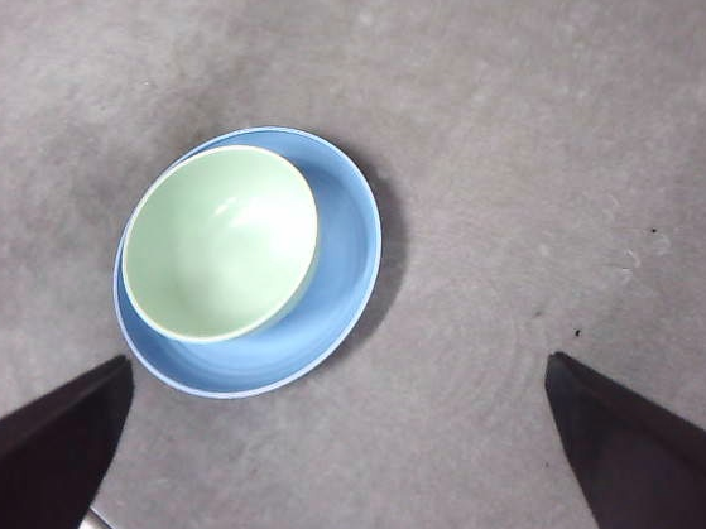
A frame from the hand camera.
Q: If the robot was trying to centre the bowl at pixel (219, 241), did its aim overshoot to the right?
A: yes
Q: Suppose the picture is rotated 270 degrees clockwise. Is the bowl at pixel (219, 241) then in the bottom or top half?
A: bottom
